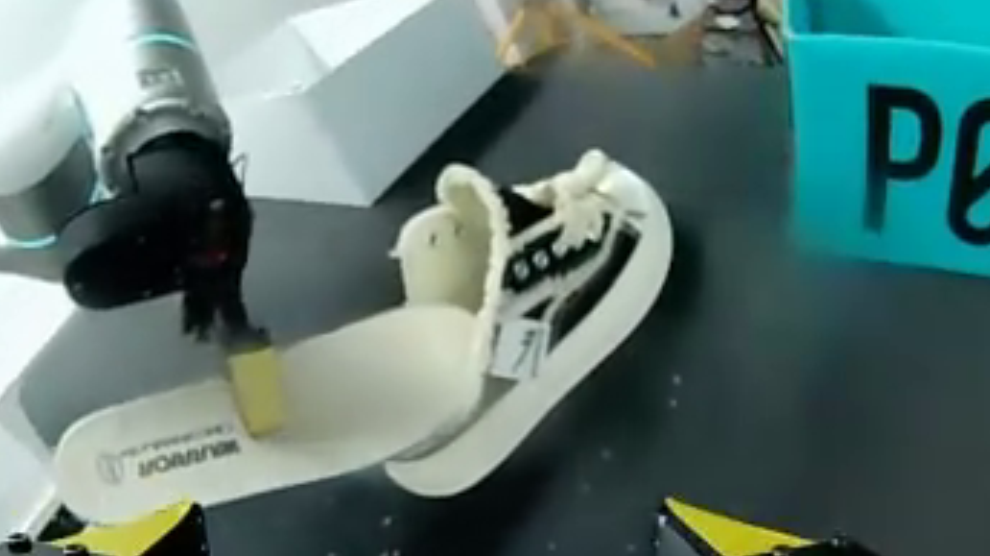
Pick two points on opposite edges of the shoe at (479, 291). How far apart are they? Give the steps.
Actual span ≈ 13.8 cm
Edge pixels: (410, 222), (575, 387)
Span in the image = √((575 − 410)² + (387 − 222)²) = 233 px
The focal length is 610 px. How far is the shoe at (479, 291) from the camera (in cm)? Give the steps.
Distance = focal length × actual span ÷ span in the image = 610 × 13.8 ÷ 233 = 36.1 cm
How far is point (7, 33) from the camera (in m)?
1.196
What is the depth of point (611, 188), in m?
0.388
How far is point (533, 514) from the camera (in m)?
0.306
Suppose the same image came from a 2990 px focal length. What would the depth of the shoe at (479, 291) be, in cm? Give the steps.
Distance = focal length × actual span ÷ span in the image = 2990 × 13.8 ÷ 233 = 177.1 cm
